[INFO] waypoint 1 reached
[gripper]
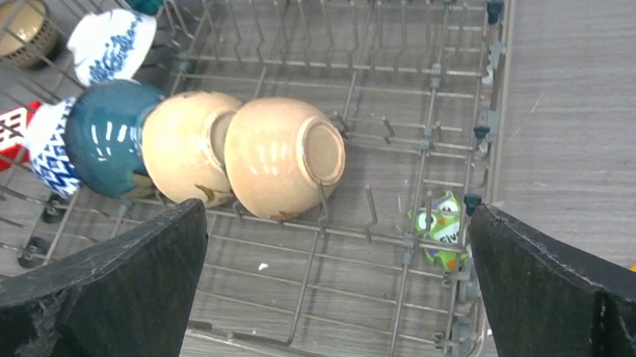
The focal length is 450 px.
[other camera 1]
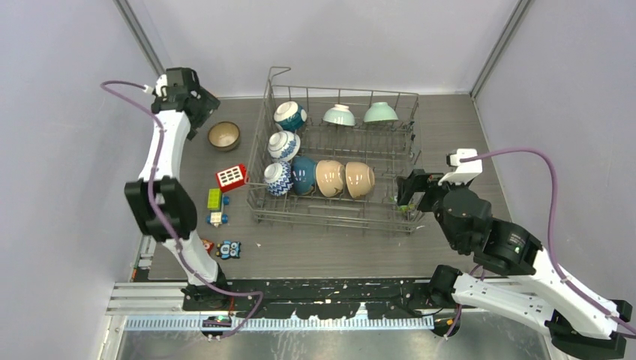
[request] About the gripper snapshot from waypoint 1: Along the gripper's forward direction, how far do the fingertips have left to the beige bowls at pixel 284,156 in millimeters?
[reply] roughly 154 mm
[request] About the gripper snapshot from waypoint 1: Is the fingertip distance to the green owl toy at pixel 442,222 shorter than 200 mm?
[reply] no
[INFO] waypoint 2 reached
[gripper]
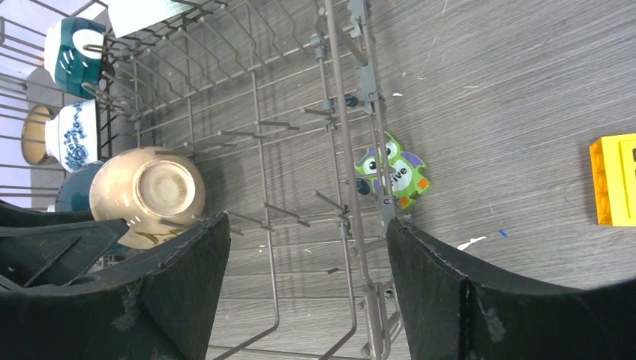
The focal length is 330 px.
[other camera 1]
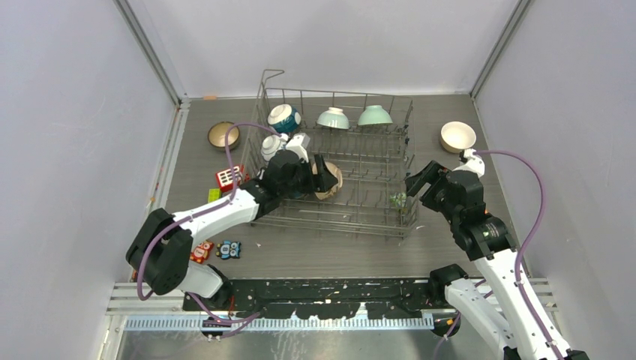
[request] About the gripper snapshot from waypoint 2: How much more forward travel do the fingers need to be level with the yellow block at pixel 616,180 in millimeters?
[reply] roughly 62 mm
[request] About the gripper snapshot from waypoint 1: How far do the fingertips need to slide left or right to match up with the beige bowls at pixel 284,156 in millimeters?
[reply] 46 mm to the left
